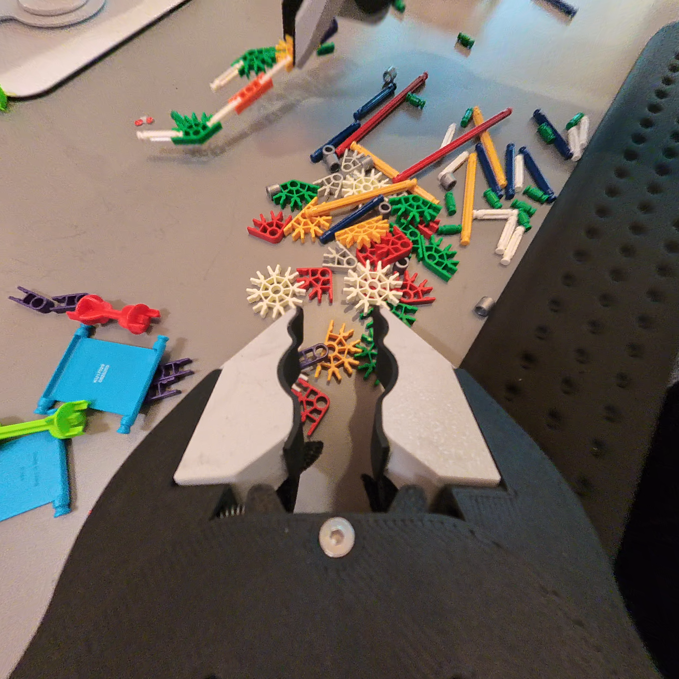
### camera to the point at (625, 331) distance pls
166 millimeters

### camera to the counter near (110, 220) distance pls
204 millimeters

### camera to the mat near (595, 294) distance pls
174 millimeters

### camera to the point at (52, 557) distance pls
140 millimeters

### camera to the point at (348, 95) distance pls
254 millimeters

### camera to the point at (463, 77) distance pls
267 millimeters

